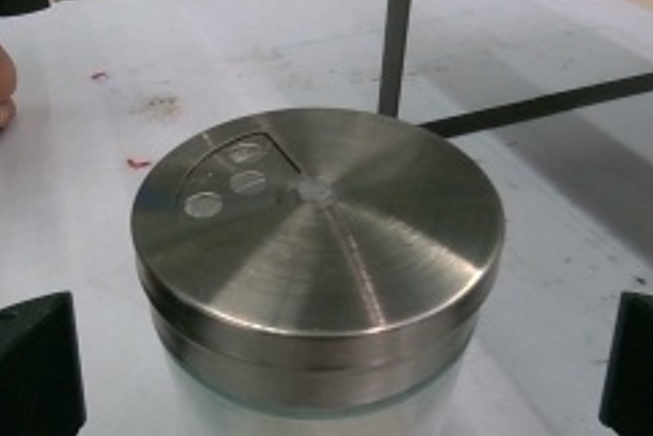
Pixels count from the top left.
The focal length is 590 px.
The width across the shiny metal lid works out to 4.2 centimetres.
The image puts the shiny metal lid at a depth of 7.4 centimetres.
